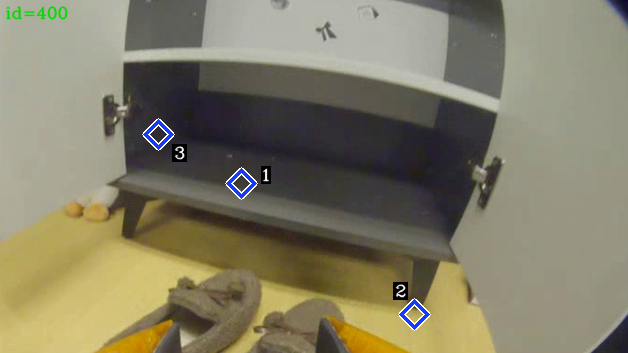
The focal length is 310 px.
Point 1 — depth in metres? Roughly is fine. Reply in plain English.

That's 0.41 metres.

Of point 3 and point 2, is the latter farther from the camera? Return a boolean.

false

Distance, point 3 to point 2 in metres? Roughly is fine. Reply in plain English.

Somewhere around 0.52 metres.

